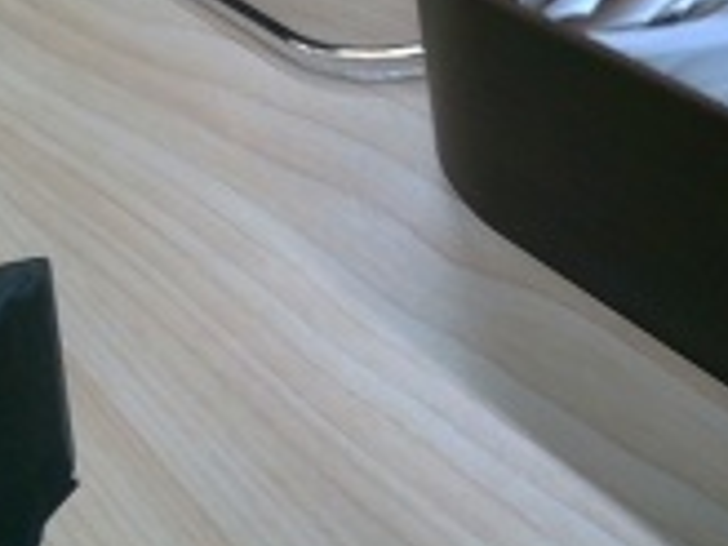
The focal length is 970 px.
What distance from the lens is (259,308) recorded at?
0.662ft

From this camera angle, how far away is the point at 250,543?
17.1 centimetres

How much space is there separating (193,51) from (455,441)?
0.137 meters

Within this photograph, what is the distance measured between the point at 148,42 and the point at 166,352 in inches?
4.08

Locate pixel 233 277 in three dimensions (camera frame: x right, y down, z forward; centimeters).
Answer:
(-2.7, 0.1, 20.8)

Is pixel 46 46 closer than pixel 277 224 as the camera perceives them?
No

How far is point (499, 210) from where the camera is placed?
19.8 cm

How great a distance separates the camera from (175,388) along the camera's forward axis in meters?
0.193

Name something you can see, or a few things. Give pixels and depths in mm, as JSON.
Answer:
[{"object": "box", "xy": [690, 193], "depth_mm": 148}]

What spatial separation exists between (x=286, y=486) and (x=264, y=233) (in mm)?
61

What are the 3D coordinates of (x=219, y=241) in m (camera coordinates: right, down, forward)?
(-0.031, -0.007, 0.215)

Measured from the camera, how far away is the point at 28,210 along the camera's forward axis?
22.9 centimetres

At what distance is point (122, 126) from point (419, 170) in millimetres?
78

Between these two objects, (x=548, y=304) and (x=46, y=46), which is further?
(x=46, y=46)

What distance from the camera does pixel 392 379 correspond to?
186 mm

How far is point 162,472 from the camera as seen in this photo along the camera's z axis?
18.2 cm

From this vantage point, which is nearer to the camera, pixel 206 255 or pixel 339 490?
pixel 339 490

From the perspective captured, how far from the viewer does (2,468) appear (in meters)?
0.078
